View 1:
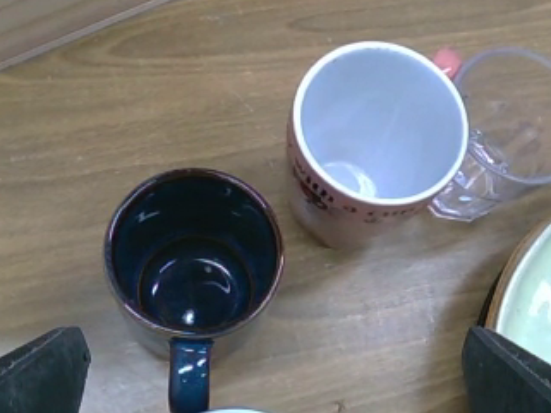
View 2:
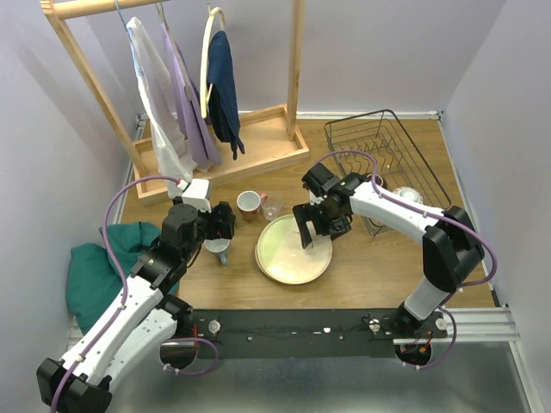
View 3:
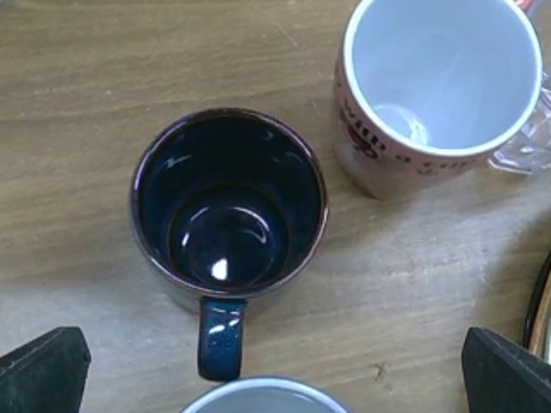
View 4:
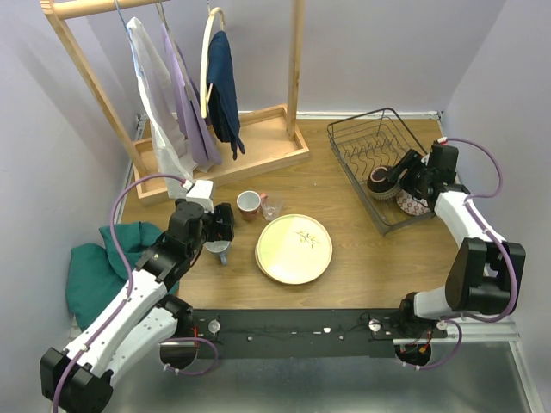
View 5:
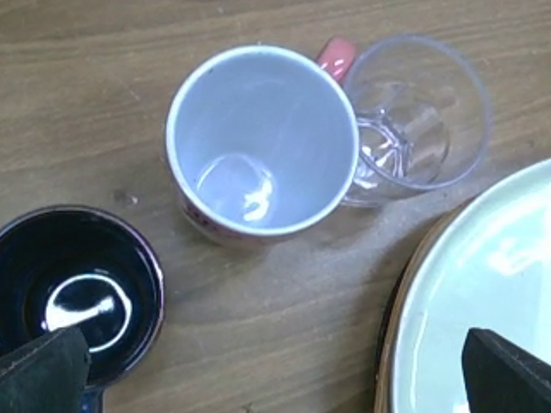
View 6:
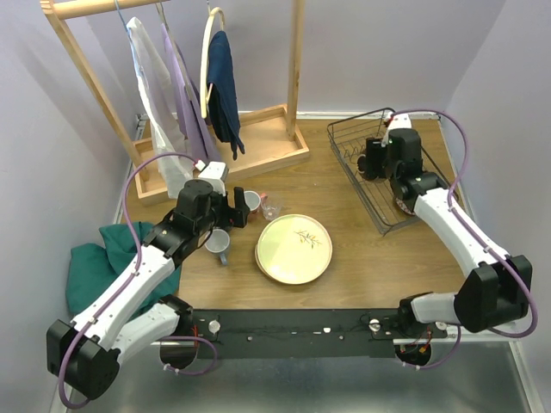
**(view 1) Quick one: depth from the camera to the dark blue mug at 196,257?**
The dark blue mug at 196,257 is at a depth of 12.0 in.

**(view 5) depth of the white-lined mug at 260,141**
The camera sees the white-lined mug at 260,141 at a depth of 11.9 in.

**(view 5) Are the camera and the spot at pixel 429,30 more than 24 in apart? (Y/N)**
N.

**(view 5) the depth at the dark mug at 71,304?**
Measured from the camera, the dark mug at 71,304 is 11.3 in away.

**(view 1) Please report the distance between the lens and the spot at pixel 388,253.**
The spot at pixel 388,253 is at a depth of 13.1 in.

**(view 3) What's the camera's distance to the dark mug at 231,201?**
The camera is separated from the dark mug at 231,201 by 11.0 in.

